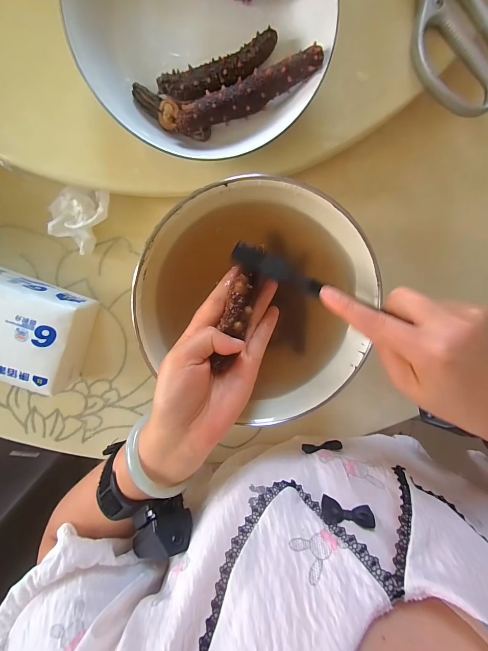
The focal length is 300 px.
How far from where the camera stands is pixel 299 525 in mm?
206

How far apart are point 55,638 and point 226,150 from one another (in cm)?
37.4

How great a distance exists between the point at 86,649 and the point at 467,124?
0.53 metres

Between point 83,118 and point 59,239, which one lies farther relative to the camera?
point 59,239

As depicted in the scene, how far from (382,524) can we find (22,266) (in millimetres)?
399

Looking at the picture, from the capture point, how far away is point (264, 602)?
0.17 meters

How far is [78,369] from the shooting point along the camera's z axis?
0.32 m

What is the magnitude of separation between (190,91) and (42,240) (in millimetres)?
203

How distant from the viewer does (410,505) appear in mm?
205

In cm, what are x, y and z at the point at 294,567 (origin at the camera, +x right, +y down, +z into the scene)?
(3.1, 15.0, 18.4)

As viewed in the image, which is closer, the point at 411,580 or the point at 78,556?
the point at 411,580

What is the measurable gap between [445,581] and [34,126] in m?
0.43

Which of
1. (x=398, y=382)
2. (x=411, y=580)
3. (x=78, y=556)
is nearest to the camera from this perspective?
(x=411, y=580)

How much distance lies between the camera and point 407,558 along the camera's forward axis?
18.1 cm

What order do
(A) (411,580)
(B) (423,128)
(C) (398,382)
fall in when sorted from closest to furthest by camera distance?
1. (A) (411,580)
2. (C) (398,382)
3. (B) (423,128)

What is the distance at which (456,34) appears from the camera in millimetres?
242

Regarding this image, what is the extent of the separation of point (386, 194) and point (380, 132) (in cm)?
5.8

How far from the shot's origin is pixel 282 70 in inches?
8.42

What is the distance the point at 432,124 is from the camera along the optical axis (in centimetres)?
29.9

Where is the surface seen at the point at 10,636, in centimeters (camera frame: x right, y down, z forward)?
(-18.1, 24.2, 23.0)

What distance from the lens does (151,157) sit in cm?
25.0

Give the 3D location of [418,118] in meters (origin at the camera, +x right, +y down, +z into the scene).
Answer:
(0.173, -0.204, 0.294)

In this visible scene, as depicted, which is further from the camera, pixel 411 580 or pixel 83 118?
pixel 83 118
